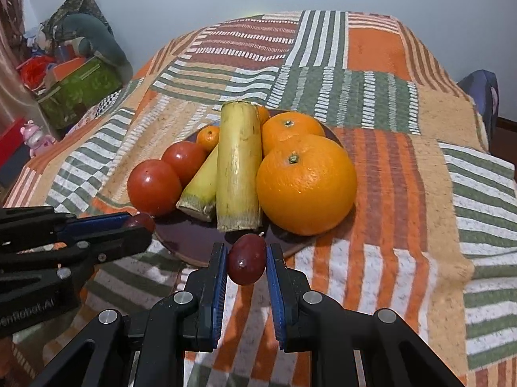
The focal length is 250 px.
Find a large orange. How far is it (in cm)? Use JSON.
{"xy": [307, 181], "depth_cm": 13.5}
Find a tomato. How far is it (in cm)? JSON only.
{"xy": [155, 189], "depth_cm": 19.0}
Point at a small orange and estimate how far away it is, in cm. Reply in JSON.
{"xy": [285, 125], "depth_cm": 19.6}
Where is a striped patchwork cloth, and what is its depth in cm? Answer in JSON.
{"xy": [434, 241], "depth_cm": 14.3}
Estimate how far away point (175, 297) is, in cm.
7.8
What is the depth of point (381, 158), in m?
0.207
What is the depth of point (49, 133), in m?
1.247
